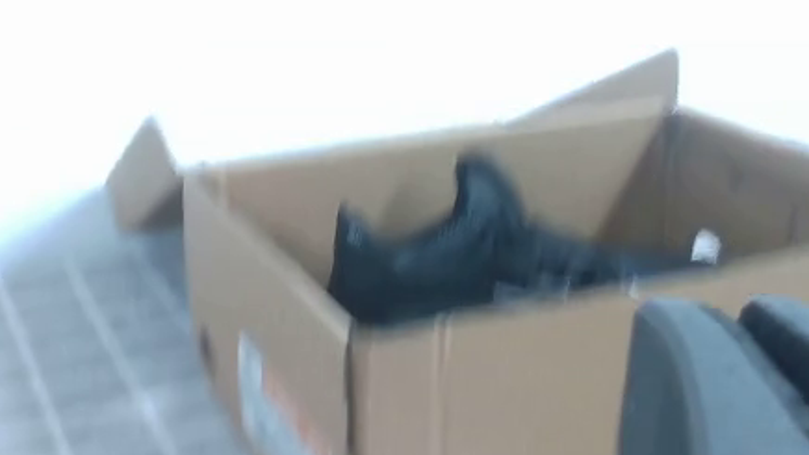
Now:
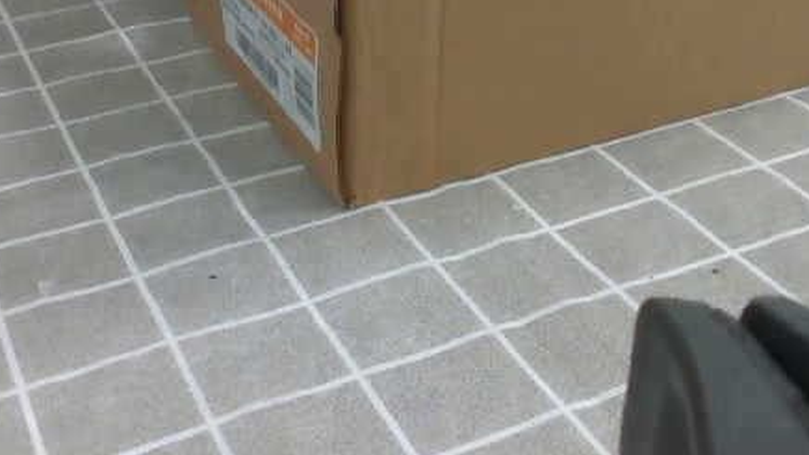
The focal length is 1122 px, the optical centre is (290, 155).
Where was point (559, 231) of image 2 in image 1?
out of view
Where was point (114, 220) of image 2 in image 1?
out of view
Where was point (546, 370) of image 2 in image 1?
out of view
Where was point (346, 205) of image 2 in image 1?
out of view
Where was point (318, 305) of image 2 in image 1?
out of view
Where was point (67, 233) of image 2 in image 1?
out of view
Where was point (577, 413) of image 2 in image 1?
out of view
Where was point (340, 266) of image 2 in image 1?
out of view
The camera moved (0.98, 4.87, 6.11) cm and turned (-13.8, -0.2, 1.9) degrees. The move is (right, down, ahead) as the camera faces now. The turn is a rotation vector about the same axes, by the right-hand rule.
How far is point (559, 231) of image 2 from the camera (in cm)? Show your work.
Match in image 1: out of view, so can't triangulate
Depth ≈ 41.2 cm
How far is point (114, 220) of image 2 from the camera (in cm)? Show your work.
Match in image 1: out of view, so can't triangulate
Depth ≈ 42.9 cm
